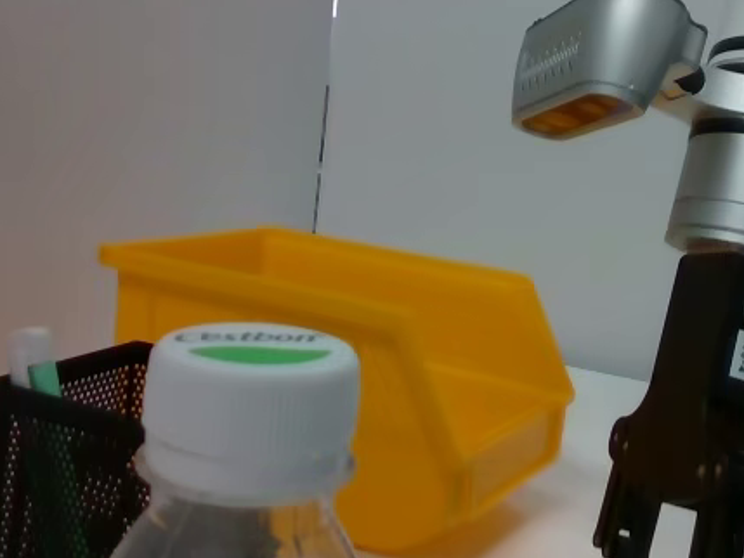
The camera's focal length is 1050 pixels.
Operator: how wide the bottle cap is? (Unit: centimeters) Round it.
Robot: 3 cm
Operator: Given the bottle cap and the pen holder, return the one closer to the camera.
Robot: the bottle cap
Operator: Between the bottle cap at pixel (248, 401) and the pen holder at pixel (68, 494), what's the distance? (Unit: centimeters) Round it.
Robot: 22 cm
